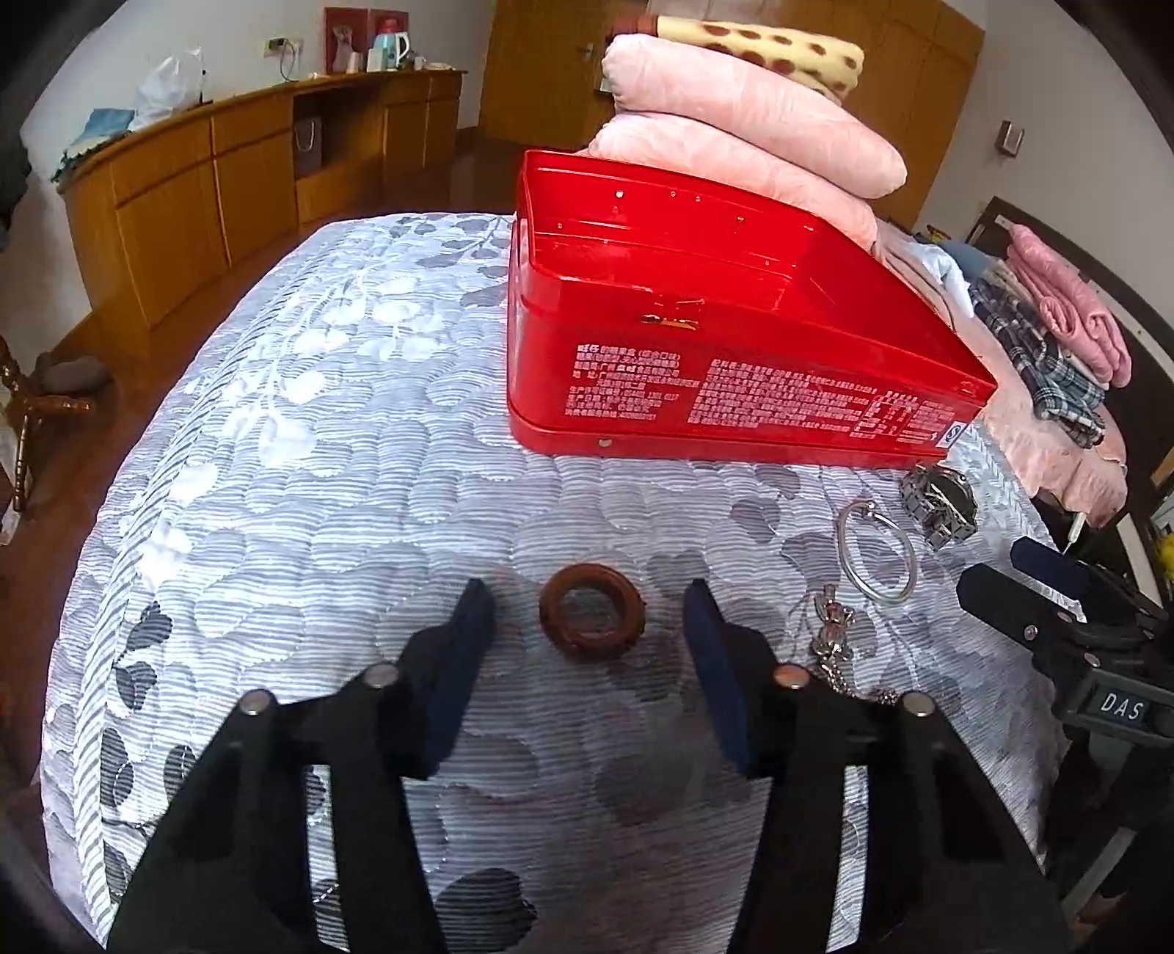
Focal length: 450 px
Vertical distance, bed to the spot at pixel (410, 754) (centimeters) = 4
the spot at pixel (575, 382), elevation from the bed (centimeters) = 3
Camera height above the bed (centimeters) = 12
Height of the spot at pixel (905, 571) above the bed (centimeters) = 0
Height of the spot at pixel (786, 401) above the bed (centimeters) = 4
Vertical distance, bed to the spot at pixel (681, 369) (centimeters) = 4
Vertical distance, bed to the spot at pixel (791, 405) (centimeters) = 3
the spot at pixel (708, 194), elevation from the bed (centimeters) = 6
